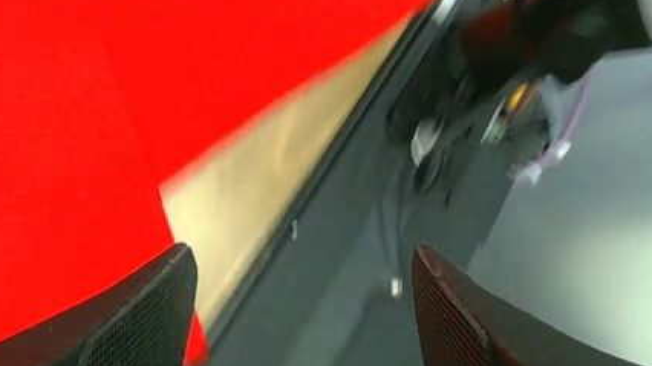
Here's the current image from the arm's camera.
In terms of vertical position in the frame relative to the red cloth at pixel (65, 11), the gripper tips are further down.
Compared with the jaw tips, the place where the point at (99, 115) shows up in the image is higher.
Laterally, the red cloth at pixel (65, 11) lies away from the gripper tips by 118mm left.
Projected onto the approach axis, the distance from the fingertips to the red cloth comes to 163mm.
